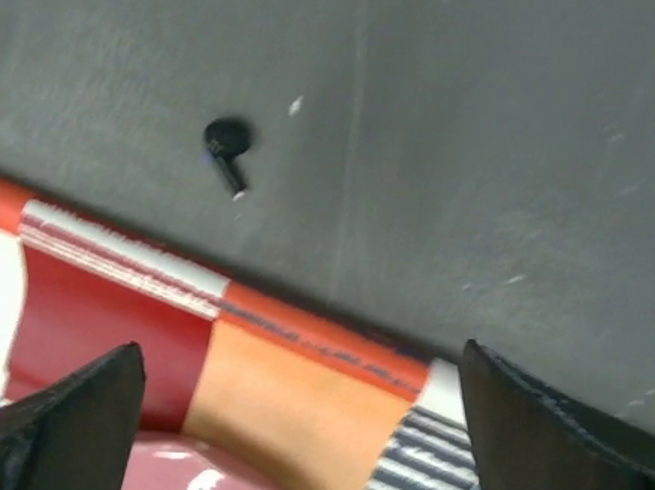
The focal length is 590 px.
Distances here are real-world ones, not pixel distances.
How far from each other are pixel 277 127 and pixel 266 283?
0.218 ft

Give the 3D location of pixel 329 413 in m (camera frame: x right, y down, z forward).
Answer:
(0.001, 0.077, 0.263)

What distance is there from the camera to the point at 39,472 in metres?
0.09

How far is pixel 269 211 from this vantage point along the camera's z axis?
0.812 feet

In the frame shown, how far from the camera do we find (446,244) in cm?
24.2

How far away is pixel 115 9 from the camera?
23.4 cm

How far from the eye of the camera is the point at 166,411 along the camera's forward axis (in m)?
0.28

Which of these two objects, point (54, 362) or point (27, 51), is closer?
point (27, 51)

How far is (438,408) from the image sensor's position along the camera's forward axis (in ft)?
0.80

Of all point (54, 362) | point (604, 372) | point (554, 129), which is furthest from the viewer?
point (54, 362)

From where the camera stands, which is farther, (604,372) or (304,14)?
(604,372)

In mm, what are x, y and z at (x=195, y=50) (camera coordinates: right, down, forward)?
(-52, -77, 234)

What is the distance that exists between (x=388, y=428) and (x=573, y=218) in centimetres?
11.9

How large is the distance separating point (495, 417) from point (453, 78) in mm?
144

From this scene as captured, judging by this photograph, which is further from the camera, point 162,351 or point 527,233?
point 162,351

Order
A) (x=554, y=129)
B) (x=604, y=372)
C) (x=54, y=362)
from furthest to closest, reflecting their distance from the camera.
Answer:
(x=54, y=362) → (x=604, y=372) → (x=554, y=129)

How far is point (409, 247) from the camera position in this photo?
0.24 metres

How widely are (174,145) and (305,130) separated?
2.20 inches

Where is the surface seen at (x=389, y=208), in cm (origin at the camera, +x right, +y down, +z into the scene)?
(2.5, -1.5, 24.1)

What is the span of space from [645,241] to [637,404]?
0.07m

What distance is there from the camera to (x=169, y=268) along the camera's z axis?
0.800 ft

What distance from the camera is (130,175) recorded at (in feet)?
0.82

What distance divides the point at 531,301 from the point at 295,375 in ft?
0.35
